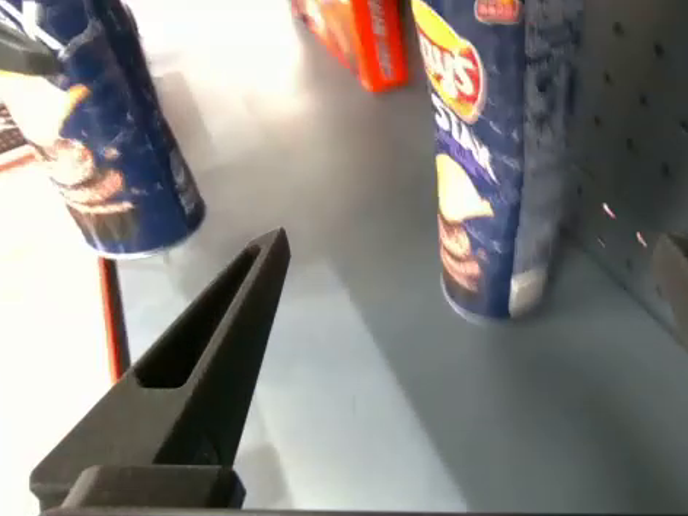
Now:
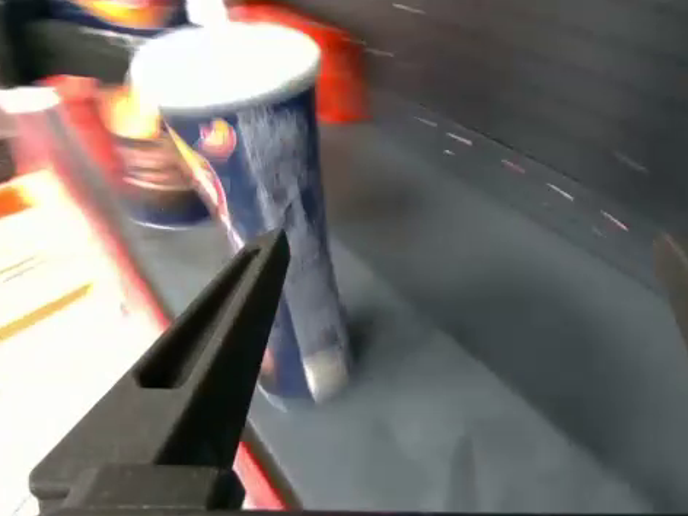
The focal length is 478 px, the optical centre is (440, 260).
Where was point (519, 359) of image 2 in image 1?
[526, 486]
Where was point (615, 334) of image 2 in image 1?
[679, 473]
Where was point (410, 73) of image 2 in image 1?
hidden
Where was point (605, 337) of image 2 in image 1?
[662, 475]
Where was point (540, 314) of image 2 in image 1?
[574, 415]
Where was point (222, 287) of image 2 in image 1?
on the gripper
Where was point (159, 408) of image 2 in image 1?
on the gripper
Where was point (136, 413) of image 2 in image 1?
on the gripper
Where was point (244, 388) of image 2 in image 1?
on the gripper
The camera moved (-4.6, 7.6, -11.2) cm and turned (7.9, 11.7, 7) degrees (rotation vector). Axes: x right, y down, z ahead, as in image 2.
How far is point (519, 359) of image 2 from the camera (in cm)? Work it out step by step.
In image 1: (526, 486)
Lens distortion: small
Without the rotation = (526, 486) rotated by (-7.9, -11.7, -7) degrees = (463, 559)
Shift in y = 559 − 359 = 200 px
Pixels from centre = 559 − 260 = 299 px
Depth = (focal length × move down − pixels from centre × move ahead) ÷ shift = (478 × 7.6 − 299 × (-11.2)) ÷ 200 = (3632.8 − (-3348.8)) ÷ 200 = 6981.6 ÷ 200 = 34.9 cm
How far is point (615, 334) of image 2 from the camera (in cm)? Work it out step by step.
In image 1: (679, 473)
Lens distortion: small
Without the rotation = (679, 473) rotated by (-7.9, -11.7, -7) degrees = (605, 510)
Shift in y = 510 − 334 = 176 px
Pixels from centre = 510 − 260 = 250 px
Depth = (focal length × move down − pixels from centre × move ahead) ÷ shift = (478 × 7.6 − 250 × (-11.2)) ÷ 176 = (3632.8 − (-2800)) ÷ 176 = 6432.8 ÷ 176 = 36.6 cm
